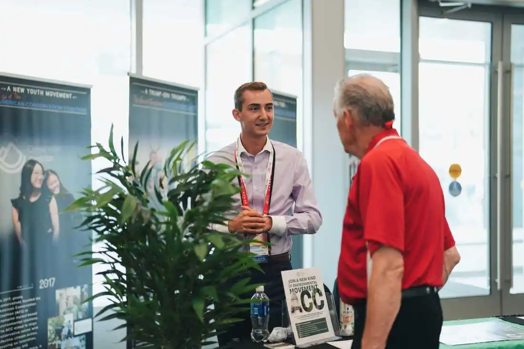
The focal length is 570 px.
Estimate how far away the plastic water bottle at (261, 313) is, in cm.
231.6
